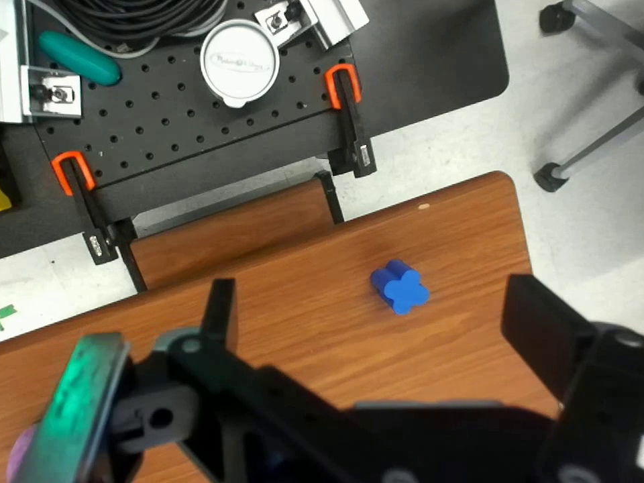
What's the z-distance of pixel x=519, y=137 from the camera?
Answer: 1.344 m
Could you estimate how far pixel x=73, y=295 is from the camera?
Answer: 1.152 m
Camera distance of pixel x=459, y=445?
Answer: 0.087 m
